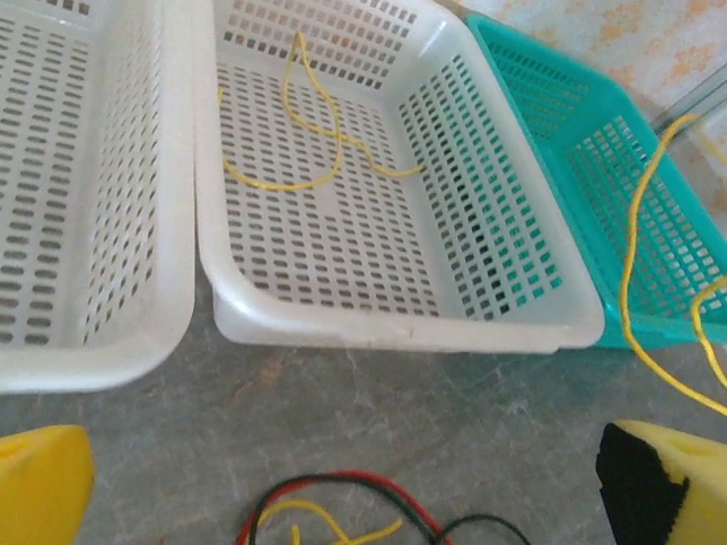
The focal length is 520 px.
### What is the distance between pixel (x=338, y=141) and pixel (x=205, y=300), measured point to point? Answer in m.
0.206

### Compared with pixel (x=337, y=434), is pixel (x=338, y=141) farther from the camera? Write 1 for yes and 0 for no.
1

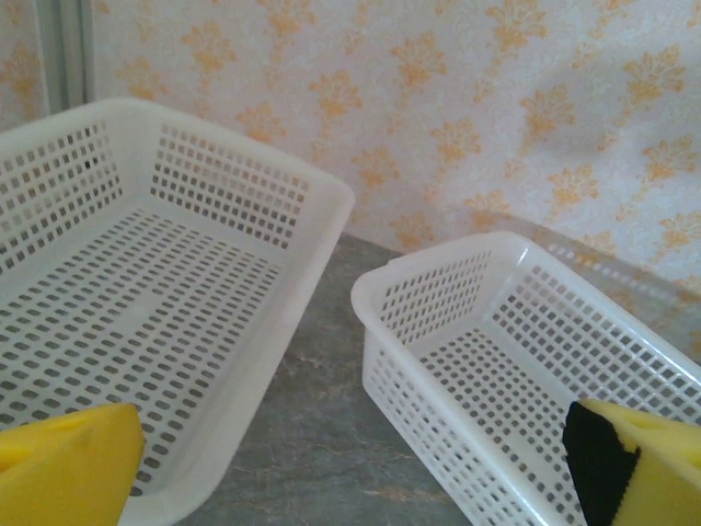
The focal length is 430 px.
### What is the distance between pixel (x=496, y=236) and pixel (x=218, y=195), measured point to point? Answer in m.
0.299

### Compared with pixel (x=253, y=374), is pixel (x=664, y=203) farther from the camera? Write 1 for yes and 0 for no.
1

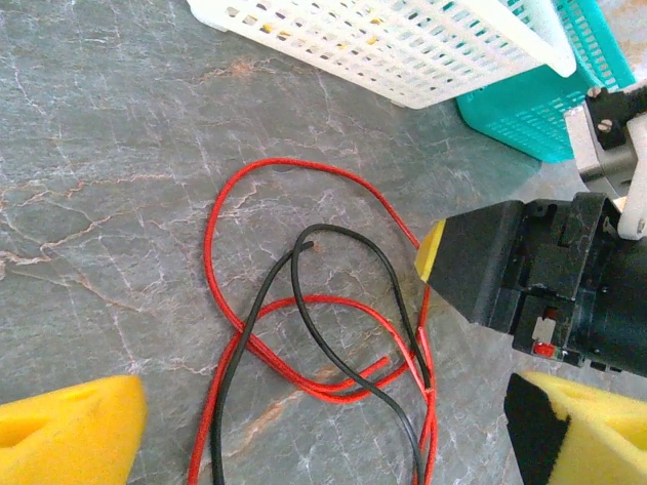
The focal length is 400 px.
### What is the distance between pixel (x=187, y=458) and pixel (x=416, y=413), measured point to point? Answer in m.
0.123

### Compared with pixel (x=416, y=413), is pixel (x=187, y=458) farther from the camera? Write 1 for yes and 0 for no.
0

